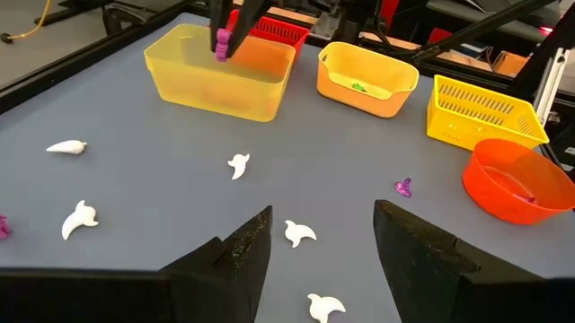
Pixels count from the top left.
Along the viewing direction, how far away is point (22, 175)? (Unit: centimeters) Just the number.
28.9
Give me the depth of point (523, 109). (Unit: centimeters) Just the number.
45.1
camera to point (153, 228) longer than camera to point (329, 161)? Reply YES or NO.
NO
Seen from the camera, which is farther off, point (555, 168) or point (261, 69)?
point (261, 69)
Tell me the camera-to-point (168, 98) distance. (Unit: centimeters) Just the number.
40.2
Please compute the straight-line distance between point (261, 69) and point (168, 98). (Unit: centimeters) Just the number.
15.6
